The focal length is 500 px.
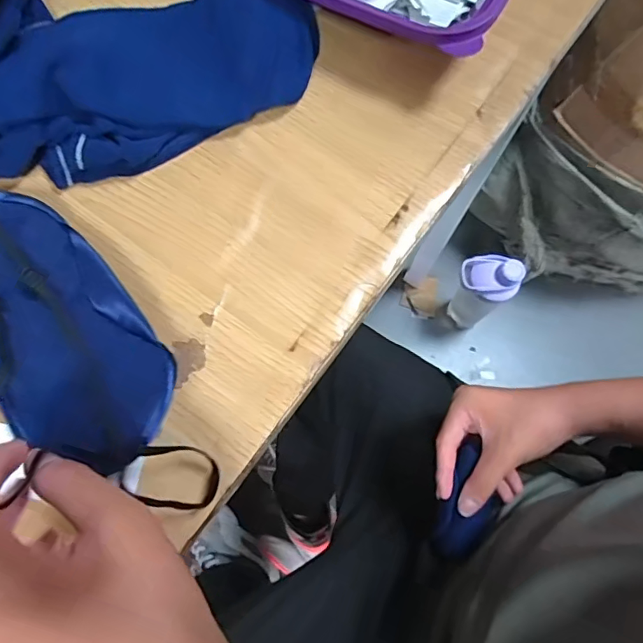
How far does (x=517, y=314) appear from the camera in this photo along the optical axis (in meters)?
1.08

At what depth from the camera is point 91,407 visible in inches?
9.85

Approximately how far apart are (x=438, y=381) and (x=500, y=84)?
12.68 inches

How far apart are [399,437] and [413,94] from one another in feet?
1.11

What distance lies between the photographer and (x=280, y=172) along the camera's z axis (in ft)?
1.04

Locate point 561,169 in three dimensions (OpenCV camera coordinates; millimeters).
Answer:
(406, -257, 853)

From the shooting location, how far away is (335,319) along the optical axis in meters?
0.29

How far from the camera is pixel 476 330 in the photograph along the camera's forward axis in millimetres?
1071

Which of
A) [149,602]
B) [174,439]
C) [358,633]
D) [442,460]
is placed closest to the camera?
[149,602]

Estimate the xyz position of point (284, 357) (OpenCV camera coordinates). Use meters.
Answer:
(-0.021, 0.020, 0.281)

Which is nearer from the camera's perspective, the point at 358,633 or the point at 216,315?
the point at 216,315

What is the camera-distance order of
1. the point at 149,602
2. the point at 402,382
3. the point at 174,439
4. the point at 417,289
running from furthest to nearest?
the point at 417,289 > the point at 402,382 > the point at 174,439 > the point at 149,602

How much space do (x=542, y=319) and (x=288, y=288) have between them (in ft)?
3.08

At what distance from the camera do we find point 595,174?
82.7 cm

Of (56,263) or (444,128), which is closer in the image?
(56,263)

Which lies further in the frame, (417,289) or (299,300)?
(417,289)

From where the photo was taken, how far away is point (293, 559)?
85.9 cm

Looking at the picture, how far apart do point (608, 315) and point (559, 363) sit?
0.16 meters

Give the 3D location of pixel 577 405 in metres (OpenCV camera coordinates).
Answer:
(0.196, 0.064, 0.385)

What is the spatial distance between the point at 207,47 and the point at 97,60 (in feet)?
0.22

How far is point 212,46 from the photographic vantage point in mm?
315

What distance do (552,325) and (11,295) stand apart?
1.06 meters

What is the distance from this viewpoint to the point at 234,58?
0.32 metres
